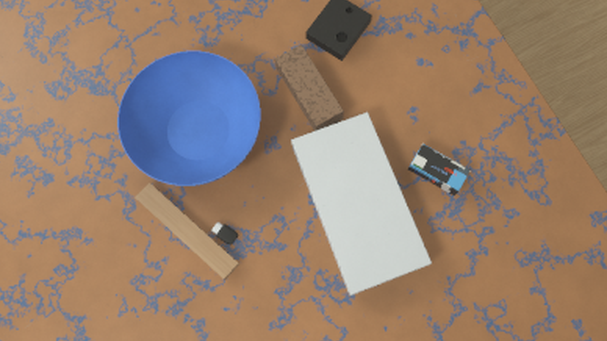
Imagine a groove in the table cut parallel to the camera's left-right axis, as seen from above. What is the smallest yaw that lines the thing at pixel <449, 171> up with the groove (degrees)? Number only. 31
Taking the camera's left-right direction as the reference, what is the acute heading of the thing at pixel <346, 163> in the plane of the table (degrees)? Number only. 70
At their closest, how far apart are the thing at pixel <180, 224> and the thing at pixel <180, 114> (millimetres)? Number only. 22
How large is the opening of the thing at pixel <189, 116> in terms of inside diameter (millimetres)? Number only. 157
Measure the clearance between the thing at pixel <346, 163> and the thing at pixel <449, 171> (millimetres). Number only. 24
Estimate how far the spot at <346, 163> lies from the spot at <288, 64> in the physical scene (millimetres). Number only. 140
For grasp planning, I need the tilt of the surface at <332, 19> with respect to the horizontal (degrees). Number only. 0
